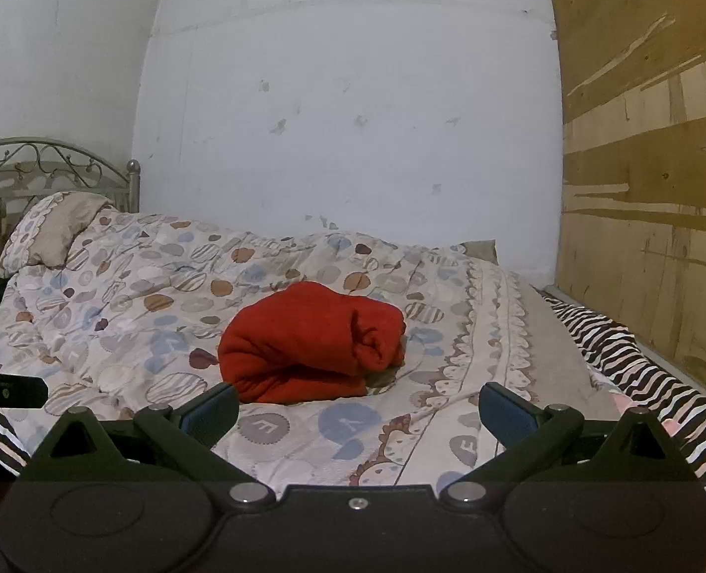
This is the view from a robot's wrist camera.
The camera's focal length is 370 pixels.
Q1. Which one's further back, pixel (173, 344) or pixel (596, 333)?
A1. Pixel (596, 333)

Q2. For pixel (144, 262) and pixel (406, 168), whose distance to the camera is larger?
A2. Pixel (406, 168)

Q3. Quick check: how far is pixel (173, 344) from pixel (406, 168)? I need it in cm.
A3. 140.8 centimetres

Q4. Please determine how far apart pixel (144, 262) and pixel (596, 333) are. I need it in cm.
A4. 104.9 centimetres

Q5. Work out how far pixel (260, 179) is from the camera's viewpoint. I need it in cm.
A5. 178.0 centimetres

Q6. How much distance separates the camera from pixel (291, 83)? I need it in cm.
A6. 166.3 centimetres

